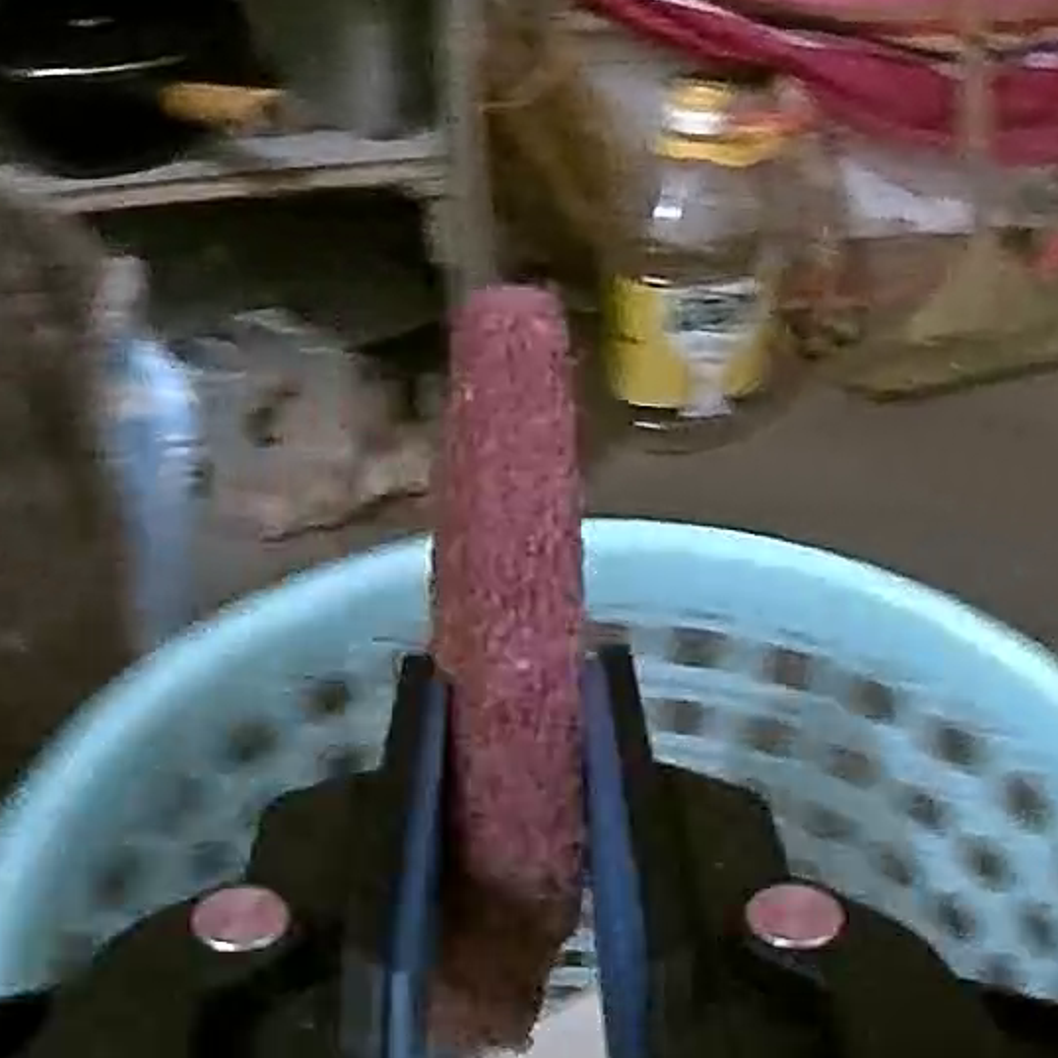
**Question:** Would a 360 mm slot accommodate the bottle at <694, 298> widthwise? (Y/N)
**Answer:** Y.

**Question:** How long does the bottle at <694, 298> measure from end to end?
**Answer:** Approximately 338 mm.

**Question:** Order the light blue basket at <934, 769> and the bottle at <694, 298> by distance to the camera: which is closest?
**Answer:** The light blue basket, it seems.

